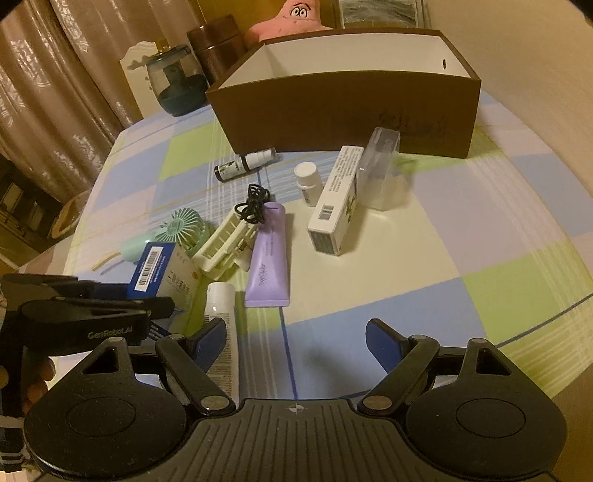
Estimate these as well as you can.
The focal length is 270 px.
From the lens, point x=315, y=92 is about 0.278 m away.
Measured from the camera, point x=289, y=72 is 0.474 m away.
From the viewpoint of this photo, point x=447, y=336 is 0.204 m away.
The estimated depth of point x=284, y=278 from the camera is 0.265 m.
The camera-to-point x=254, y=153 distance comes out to 0.369 m.
